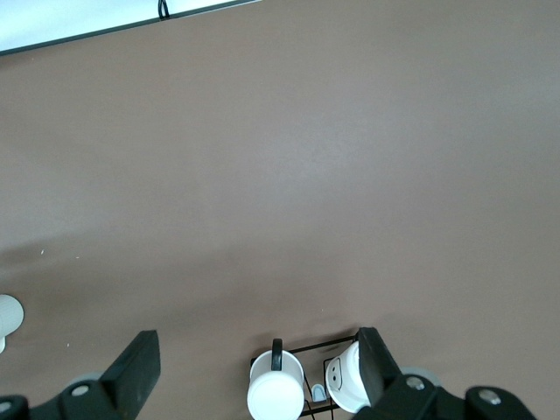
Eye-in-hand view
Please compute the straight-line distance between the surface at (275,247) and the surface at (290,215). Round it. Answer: Approximately 0.07 m.
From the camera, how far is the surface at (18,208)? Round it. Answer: Approximately 0.62 m.
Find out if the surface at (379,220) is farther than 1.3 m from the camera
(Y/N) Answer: N.
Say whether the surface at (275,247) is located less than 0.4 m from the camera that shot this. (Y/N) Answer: N.
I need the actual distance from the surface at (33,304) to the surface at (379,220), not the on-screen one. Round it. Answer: Approximately 0.67 m.
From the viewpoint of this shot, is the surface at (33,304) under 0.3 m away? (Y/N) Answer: N.
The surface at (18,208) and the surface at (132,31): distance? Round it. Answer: Approximately 0.39 m.
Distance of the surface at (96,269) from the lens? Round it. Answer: Approximately 0.64 m.
